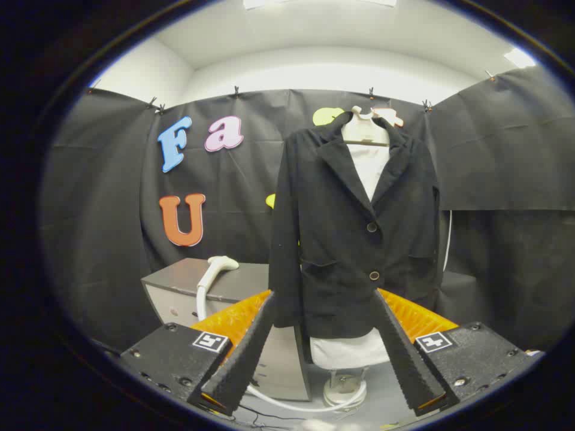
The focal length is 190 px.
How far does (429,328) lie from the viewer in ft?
0.211

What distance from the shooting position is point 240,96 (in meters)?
0.858

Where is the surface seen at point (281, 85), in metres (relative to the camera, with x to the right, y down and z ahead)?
(-0.088, -0.865, 0.875)

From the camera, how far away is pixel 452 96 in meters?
0.538

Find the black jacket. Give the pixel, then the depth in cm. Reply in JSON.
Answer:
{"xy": [352, 233], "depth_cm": 39.7}

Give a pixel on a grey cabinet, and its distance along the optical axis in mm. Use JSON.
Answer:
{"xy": [178, 284], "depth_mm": 469}

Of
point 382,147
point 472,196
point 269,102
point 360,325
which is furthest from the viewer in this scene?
point 269,102

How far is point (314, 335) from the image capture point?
365 millimetres

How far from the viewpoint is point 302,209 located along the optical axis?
0.414 metres

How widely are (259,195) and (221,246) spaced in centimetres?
33.2

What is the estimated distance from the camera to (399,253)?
0.382m

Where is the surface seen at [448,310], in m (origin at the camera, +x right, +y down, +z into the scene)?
(0.843, 0.618, 0.643)

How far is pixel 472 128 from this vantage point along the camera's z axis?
0.484 meters

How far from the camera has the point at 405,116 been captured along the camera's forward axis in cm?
86.4

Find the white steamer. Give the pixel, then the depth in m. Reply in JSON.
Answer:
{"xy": [215, 267], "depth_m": 0.590}

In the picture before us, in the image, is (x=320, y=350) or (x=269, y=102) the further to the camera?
(x=269, y=102)

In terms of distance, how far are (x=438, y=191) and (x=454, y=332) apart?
50.0 centimetres

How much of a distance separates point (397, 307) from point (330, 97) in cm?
115.8

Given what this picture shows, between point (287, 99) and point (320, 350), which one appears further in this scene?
point (287, 99)

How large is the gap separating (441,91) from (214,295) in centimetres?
164.0
